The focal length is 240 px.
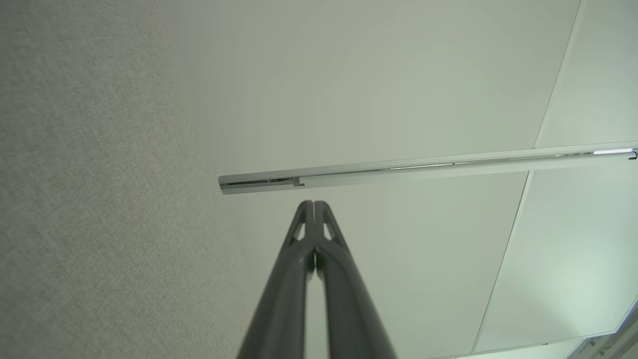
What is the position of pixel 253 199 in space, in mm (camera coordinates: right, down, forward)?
(-190, 23, 715)

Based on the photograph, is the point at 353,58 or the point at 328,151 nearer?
the point at 353,58

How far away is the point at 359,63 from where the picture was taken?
0.57 metres

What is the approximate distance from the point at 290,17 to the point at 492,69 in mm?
498

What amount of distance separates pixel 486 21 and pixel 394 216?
1.777 ft

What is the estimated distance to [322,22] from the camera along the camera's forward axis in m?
0.53

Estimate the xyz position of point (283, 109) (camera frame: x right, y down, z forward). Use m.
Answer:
(-0.088, -0.203, 0.606)

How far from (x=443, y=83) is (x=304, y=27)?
1.170 ft

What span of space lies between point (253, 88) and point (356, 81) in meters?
0.25

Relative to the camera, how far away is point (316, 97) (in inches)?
23.50

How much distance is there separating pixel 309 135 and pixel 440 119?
34.5cm

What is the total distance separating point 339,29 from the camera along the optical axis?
1.761 ft

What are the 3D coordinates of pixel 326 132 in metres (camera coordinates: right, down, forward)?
(0.019, -0.152, 0.635)

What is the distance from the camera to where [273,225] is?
0.75m

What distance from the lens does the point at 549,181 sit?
2.411 ft

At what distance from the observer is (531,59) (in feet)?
1.88

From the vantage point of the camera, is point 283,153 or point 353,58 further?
point 283,153

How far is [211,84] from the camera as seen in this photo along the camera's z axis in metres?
0.58

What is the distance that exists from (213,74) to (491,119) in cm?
71.6

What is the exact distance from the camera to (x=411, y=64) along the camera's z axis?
0.57m

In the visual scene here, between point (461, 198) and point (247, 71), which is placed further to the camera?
point (461, 198)
